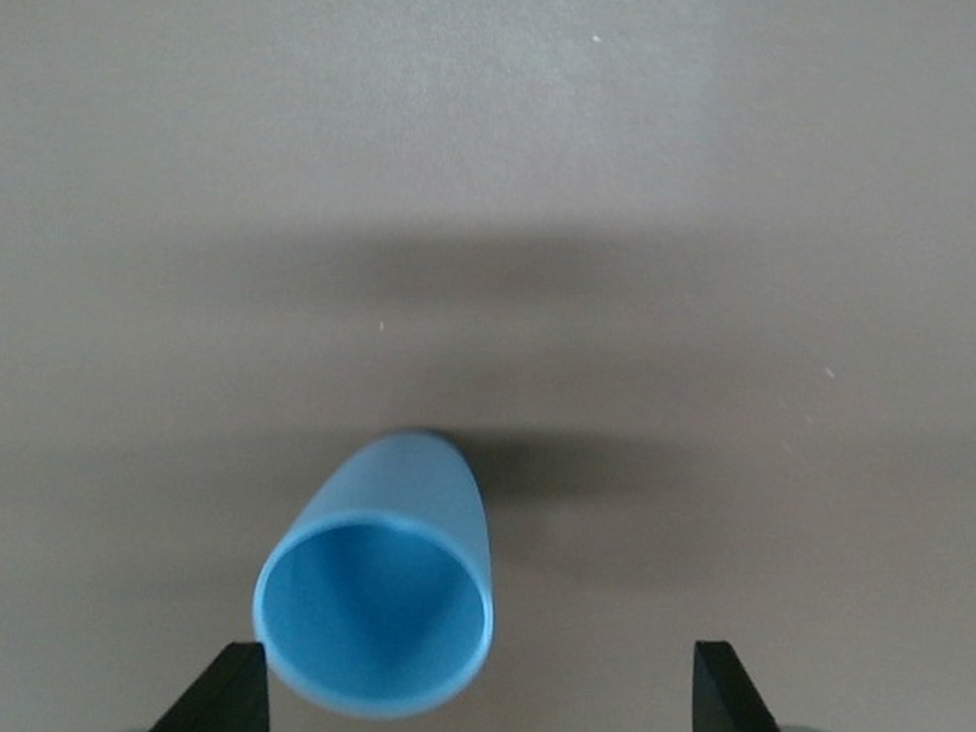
if the hand moves 300 millimeters straight ahead, does it still fall short of the small light-blue tapered plastic cup at 370,598
Reply YES or NO. Answer: NO
left or right to line up w/ the small light-blue tapered plastic cup at 370,598? Answer: left
